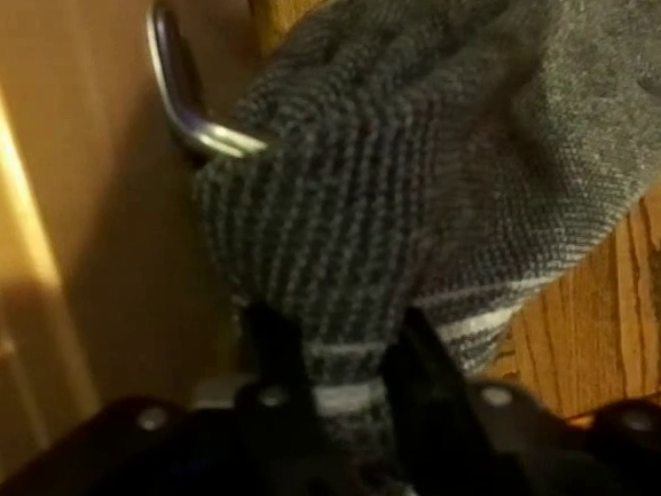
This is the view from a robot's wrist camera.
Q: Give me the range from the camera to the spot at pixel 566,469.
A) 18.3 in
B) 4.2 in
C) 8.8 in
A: B)
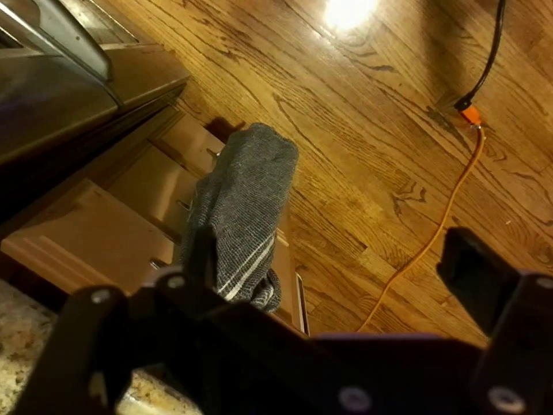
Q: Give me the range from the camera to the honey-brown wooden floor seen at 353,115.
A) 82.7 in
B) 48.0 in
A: B)
